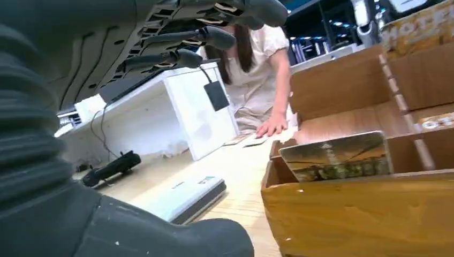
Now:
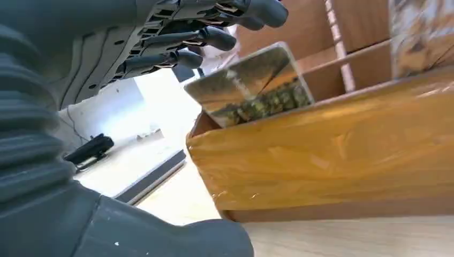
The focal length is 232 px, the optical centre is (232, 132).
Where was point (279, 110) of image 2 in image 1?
[359, 174]
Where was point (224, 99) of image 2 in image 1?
[311, 162]
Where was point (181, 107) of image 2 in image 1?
[211, 133]
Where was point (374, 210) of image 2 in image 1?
out of view
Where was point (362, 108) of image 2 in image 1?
[443, 186]
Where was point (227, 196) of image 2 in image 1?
[294, 243]
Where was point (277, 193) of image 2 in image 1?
[345, 246]
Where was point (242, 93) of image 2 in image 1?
[329, 160]
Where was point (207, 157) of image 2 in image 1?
[279, 205]
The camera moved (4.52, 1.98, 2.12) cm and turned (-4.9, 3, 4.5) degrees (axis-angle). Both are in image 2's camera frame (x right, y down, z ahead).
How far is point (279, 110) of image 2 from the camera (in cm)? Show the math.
Same point in image 1: (359, 174)
Lens distortion: small
Without the rotation = (359, 174) rotated by (4.9, -3, -4.5) degrees = (345, 144)
Parallax in x = 345 - 279 = 66 px
Pixels from centre = 345 - 232 = 113 px
Depth = (focal length * move right - pixels from centre * move ahead) / parallax = (232 * 4.52 - 113 * 2.12) / 66 = (1048.64 - 239.56) / 66 = 809.08 / 66 = 12.3 cm
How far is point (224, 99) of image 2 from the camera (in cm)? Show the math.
Same point in image 1: (311, 162)
Lens distortion: small
Without the rotation = (311, 162) rotated by (4.9, -3, -4.5) degrees = (299, 136)
Parallax in x = 299 - 224 = 75 px
Pixels from centre = 299 - 232 = 67 px
Depth = (focal length * move right - pixels from centre * move ahead) / parallax = (232 * 4.52 - 67 * 2.12) / 75 = (1048.64 - 142.04) / 75 = 906.6 / 75 = 12.1 cm
